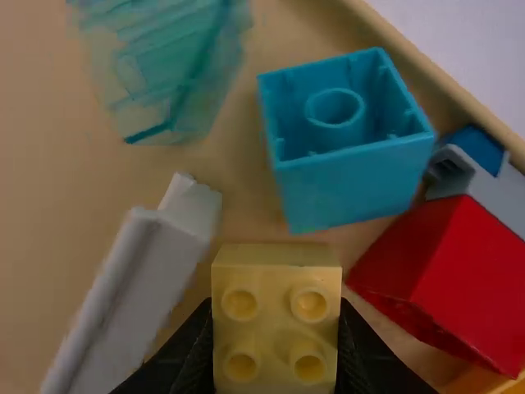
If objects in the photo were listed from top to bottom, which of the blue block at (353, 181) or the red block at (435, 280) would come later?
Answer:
the red block
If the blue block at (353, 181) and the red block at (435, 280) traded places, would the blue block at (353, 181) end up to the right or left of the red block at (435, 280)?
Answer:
right
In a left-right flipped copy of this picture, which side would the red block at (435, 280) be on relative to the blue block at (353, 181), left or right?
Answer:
left
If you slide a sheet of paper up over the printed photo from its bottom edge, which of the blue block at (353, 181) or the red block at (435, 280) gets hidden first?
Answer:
the red block
